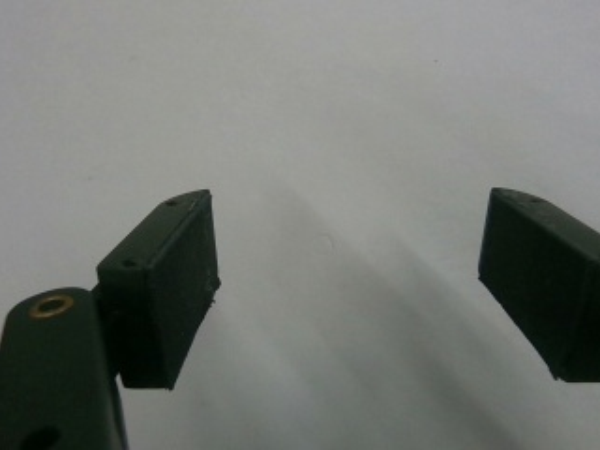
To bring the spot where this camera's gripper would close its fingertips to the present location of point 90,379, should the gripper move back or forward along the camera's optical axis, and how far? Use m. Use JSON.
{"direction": "back", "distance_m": 0.058}

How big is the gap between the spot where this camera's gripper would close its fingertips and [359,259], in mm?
20

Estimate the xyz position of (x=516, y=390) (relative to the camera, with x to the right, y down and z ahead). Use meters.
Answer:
(0.060, 0.046, 0.109)

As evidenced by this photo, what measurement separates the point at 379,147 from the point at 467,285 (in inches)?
2.27

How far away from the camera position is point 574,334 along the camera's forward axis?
7.0cm

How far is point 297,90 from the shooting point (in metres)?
0.162

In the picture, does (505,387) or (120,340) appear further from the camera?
(505,387)

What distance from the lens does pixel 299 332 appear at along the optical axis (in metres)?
0.123

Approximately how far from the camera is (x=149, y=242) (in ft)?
0.248

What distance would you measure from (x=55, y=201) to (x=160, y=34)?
8.7 cm

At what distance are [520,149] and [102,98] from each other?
16.5 centimetres

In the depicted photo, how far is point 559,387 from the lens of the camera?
0.108 metres

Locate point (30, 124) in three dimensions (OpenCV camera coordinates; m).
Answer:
(-0.110, -0.041, 0.172)

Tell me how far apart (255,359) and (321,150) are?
0.075m

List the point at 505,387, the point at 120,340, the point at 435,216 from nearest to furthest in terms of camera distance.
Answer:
the point at 120,340 < the point at 505,387 < the point at 435,216

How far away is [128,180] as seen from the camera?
0.154m

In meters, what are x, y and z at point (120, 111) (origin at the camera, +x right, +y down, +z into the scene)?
(-0.073, -0.046, 0.169)

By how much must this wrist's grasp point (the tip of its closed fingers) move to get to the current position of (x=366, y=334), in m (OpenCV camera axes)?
(0.005, 0.026, 0.008)

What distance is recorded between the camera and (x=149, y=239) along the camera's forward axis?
0.077m

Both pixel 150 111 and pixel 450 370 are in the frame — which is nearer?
pixel 450 370

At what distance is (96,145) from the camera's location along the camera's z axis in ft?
0.535

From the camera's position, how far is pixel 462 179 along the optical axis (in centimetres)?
13.7

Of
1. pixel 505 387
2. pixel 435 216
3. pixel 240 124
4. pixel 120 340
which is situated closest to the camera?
pixel 120 340

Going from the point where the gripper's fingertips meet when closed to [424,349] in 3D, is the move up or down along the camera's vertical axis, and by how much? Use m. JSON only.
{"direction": "down", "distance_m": 0.030}

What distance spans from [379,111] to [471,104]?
3.4 cm

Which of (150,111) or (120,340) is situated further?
(150,111)
